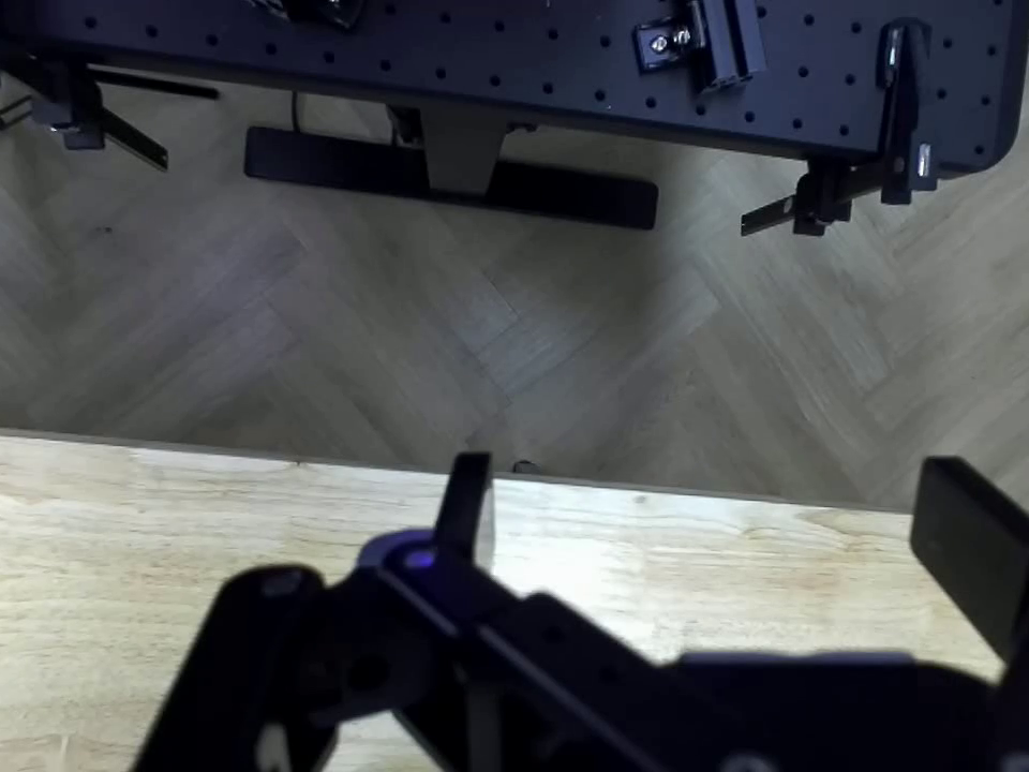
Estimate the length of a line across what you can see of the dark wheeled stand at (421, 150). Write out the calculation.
Actual size ≈ 60.1 cm
Edges: (252, 128), (642, 180)
Size in pixels = √((642 − 252)² + (180 − 128)²) = 393 px
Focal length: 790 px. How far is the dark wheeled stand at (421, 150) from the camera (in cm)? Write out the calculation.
Depth = focal length × actual size / size in pixels = 790 × 60.1 / 393 = 120.8 cm
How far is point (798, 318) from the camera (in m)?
1.350
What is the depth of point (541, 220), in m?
1.272
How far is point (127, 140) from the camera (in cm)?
99.1
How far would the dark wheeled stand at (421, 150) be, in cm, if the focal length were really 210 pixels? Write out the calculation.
Depth = focal length × actual size / size in pixels = 210 × 60.1 / 393 = 32.1 cm
